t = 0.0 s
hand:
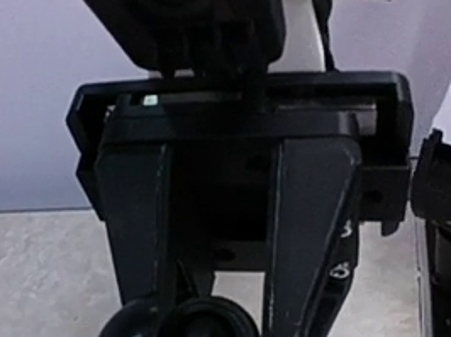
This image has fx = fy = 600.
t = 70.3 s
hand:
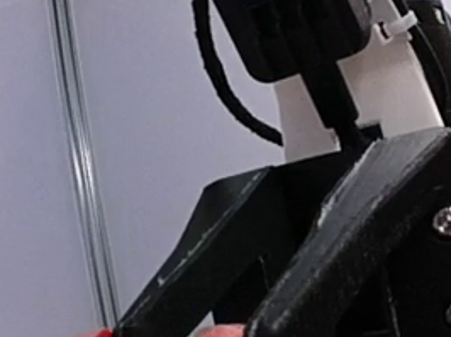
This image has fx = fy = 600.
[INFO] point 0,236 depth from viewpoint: 33.8 inches
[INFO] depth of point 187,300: 4.5 inches
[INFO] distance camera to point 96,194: 41.0 inches
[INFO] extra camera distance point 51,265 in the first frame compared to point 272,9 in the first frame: 21.7 inches
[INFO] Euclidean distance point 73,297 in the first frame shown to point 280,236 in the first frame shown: 20.2 inches
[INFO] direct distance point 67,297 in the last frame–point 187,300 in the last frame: 35.1 inches
